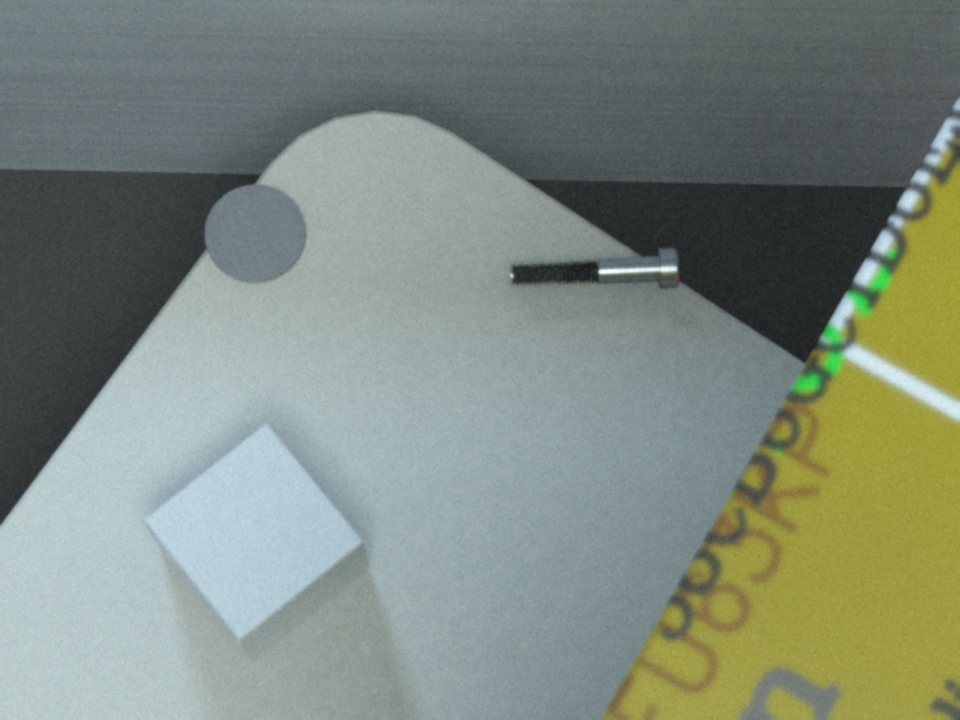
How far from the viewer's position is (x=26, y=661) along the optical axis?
60.1cm

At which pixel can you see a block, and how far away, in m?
(259, 542), 0.574 m

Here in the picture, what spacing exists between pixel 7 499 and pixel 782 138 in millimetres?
228

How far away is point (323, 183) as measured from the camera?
629 millimetres

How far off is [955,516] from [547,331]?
0.319 metres

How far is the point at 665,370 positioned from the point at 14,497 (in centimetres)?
20.2

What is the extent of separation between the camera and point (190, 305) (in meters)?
0.621

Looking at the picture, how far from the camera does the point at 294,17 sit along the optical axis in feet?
2.078

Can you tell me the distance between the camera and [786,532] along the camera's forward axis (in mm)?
303

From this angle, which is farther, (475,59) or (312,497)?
(475,59)

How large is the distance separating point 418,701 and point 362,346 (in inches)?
3.24

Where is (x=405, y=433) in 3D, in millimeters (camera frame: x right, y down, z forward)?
(-17, 17, 614)

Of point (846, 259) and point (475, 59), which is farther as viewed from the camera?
point (846, 259)

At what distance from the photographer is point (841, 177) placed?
74.1 centimetres

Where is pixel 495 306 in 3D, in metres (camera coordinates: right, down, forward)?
(0.004, -0.012, 0.621)

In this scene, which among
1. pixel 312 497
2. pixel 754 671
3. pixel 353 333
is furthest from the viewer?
pixel 353 333

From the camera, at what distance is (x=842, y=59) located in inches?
25.72

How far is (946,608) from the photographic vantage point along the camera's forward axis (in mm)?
301
